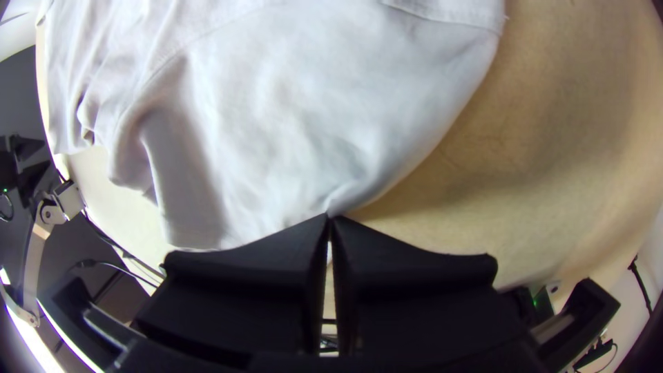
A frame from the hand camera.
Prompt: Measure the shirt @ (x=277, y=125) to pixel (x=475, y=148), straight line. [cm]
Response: I'd say 8.2 cm.

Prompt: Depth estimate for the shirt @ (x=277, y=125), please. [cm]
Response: That's 9.5 cm.

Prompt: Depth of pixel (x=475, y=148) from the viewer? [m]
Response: Looks like 0.083 m.

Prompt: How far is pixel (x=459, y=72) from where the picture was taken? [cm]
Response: Its depth is about 6.8 cm.

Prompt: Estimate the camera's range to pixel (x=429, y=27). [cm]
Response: 6.3 cm from the camera.

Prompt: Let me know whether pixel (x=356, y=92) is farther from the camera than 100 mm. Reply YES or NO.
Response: NO

